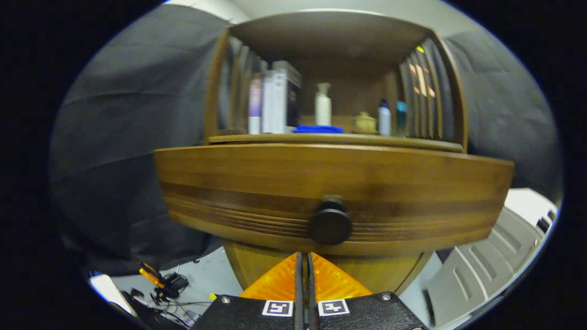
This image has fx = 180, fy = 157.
Distance from camera to point x=385, y=130: does it exceed 0.3 m? Reply YES or NO.
YES
depth of point x=280, y=82
Round it.
Roughly 0.46 m from the viewpoint.
Could you estimate how far point x=307, y=199 is from the camera? Round it.
0.16 m, roughly.
What distance separates point x=319, y=50 from the camera? Round it.
Around 0.51 m.
What's the camera depth reading for point x=349, y=153? Round it.
It's roughly 0.14 m from the lens.
